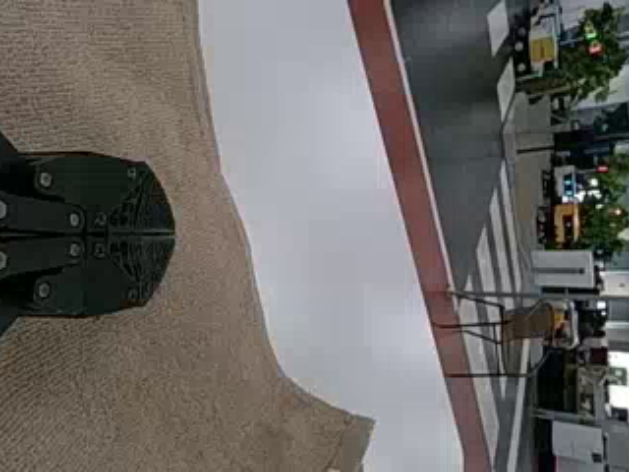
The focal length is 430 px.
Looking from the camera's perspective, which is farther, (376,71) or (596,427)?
(596,427)

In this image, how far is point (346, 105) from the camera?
0.42 m

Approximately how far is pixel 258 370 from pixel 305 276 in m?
0.09

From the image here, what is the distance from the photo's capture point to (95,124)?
0.706 feet

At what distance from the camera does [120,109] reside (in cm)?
22.6

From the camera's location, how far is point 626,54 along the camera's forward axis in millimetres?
7656

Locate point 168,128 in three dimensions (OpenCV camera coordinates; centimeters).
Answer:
(-8.6, -6.3, 24.9)

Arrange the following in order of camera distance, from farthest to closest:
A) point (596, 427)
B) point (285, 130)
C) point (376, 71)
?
point (596, 427), point (376, 71), point (285, 130)

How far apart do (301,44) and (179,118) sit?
0.16 metres

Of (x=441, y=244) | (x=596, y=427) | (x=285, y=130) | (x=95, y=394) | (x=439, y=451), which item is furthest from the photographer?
(x=596, y=427)

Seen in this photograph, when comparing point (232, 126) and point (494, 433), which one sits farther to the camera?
point (494, 433)

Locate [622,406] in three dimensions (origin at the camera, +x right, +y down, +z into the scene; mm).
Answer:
(5820, 3219, 7960)

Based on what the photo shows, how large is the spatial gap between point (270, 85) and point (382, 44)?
99.91 inches

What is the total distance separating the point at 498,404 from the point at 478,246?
6.306ft

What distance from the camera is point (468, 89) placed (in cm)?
454.9

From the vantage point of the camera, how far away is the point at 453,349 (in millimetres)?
3548

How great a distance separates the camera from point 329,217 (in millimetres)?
390

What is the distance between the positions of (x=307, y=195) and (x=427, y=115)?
3214mm

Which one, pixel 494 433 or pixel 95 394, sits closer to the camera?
pixel 95 394

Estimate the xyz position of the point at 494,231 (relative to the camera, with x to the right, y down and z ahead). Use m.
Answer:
(2.179, -0.062, 5.142)

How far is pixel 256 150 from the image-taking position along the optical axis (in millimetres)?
309

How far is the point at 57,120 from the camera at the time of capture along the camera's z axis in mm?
201

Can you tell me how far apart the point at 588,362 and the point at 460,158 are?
634.3cm
